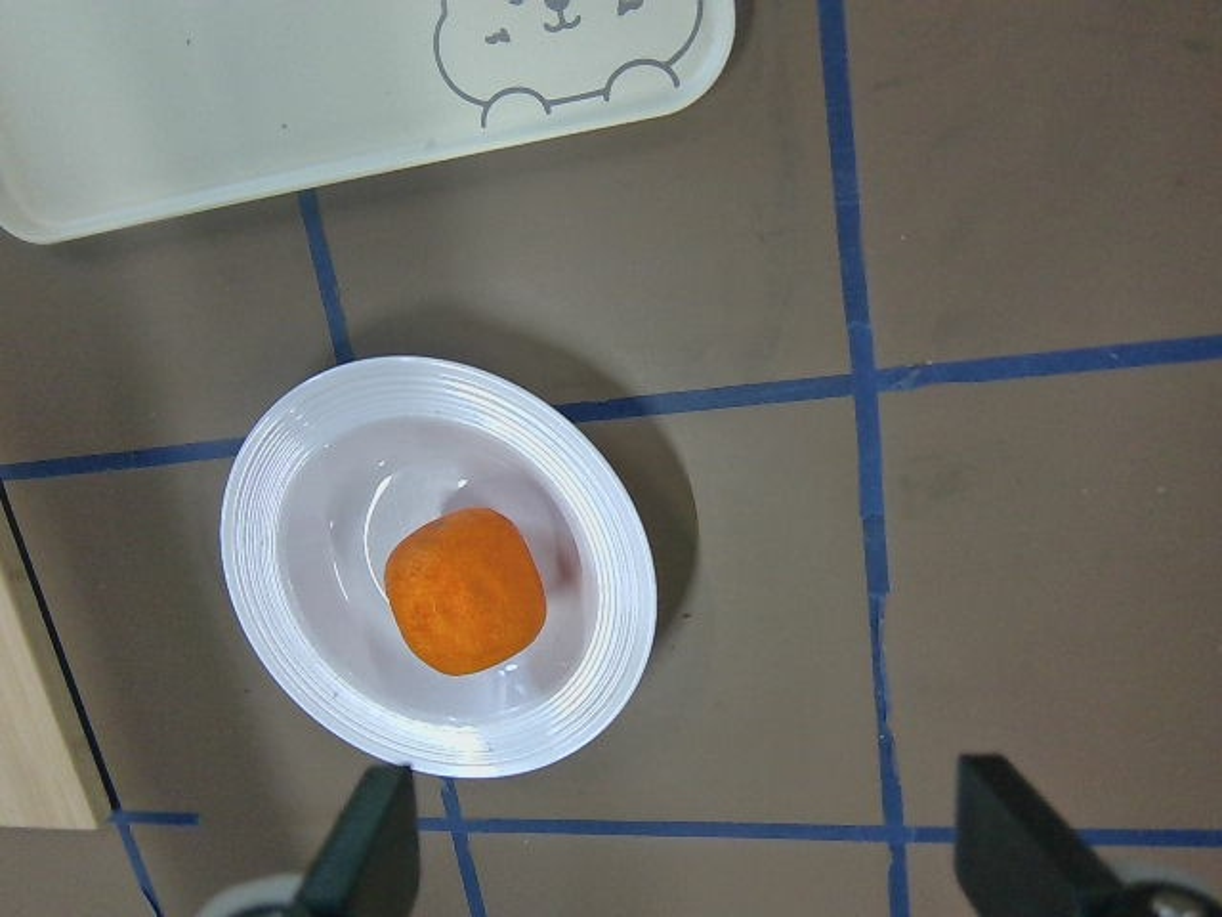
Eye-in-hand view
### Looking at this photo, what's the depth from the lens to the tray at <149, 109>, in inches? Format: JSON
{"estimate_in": 16.4}

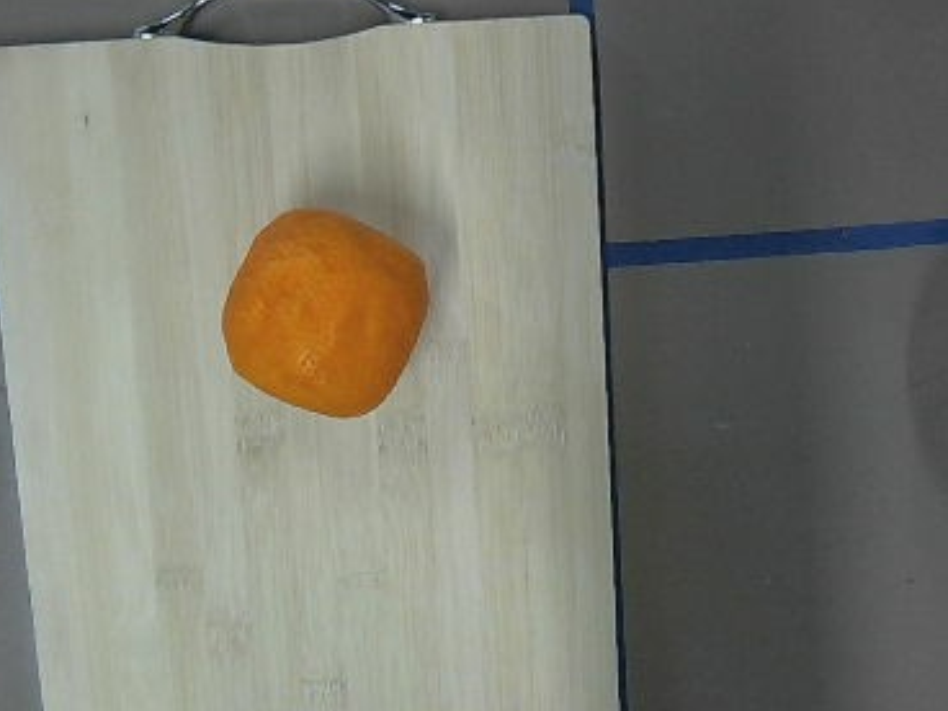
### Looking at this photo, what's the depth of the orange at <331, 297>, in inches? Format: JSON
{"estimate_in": 16.1}

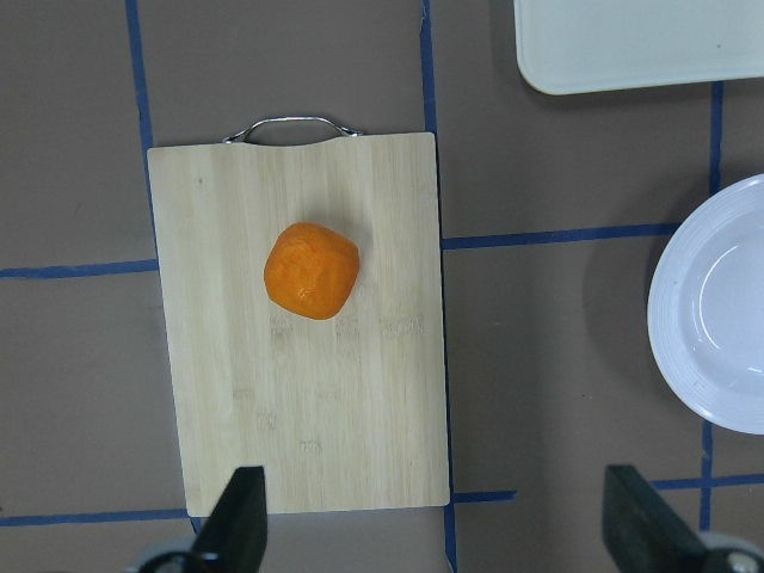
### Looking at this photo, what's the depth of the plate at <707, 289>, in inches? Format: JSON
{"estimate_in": 18.7}

